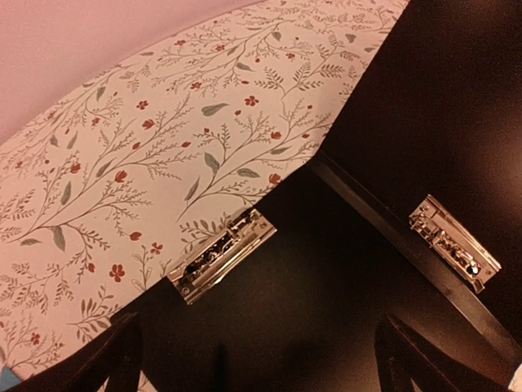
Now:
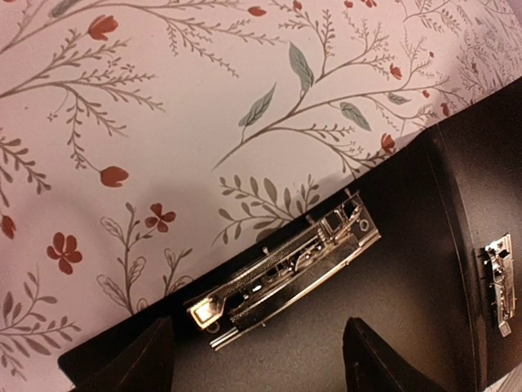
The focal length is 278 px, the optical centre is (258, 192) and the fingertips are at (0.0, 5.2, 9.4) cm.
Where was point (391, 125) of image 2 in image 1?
[275, 167]
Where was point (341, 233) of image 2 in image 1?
[247, 231]
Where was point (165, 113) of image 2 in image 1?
[152, 205]
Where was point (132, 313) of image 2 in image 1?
[144, 292]
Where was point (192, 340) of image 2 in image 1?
[175, 299]
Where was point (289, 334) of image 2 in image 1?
[224, 290]
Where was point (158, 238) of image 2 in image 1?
[156, 257]
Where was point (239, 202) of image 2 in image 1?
[189, 233]
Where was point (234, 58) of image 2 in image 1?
[178, 171]
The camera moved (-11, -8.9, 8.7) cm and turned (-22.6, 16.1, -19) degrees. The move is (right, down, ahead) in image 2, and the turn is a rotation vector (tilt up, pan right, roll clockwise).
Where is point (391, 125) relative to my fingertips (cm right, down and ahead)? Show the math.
Same point in image 1: (275, 167)
Lens distortion: too large to triangulate
Depth ≈ 15.1 cm
Right of the camera ≈ 8.0 cm
Down from the camera ≈ -4.0 cm
Offset = (right, down, depth) − fingertips = (8.0, -4.0, 15.1) − (0.0, 5.2, 9.4) = (8.0, -9.2, 5.7) cm
Between the fingers? no
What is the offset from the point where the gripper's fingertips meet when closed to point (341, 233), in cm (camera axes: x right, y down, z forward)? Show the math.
Same point in image 1: (247, 231)
Lens distortion: small
Without the rotation = (247, 231) rotated by (22.6, -16.1, 19) degrees = (171, 100)
Shift in x = 171 − 341 = -170 px
Pixels from centre = 171 − 258 = -87 px
Depth = (focal length × move right − pixels from centre × move ahead) / shift = (278 × (-11) − (-87) × 8.7) / (-170) = (-3058 − (-756.9)) / (-170) = -2301.1 / (-170) = 13.5 cm
Right of the camera ≈ 4.2 cm
Down from the camera ≈ 2.1 cm
Offset = (right, down, depth) − fingertips = (4.2, 2.1, 13.5) − (0.0, 5.2, 9.4) = (4.2, -3.1, 4.1) cm
Between the fingers? no
